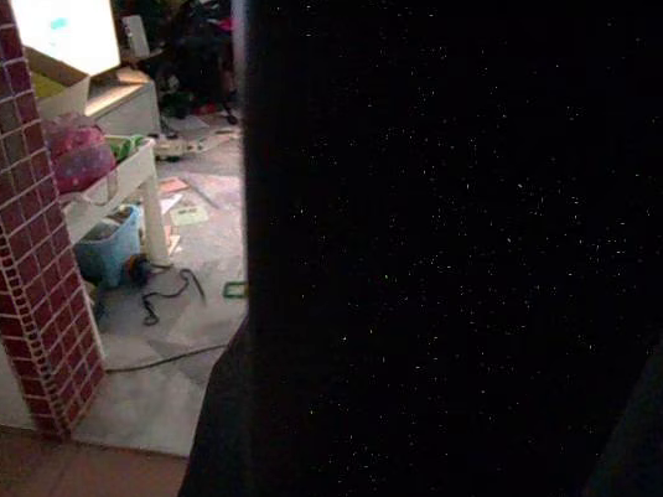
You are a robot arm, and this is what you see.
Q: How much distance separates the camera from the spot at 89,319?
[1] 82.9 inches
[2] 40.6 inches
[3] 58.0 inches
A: [2]
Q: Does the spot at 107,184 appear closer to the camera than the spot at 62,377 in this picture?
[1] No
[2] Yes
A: [1]
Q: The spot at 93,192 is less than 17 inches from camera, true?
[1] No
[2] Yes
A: [1]
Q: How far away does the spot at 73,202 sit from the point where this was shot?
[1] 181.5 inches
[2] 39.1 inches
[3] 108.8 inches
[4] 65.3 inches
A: [2]
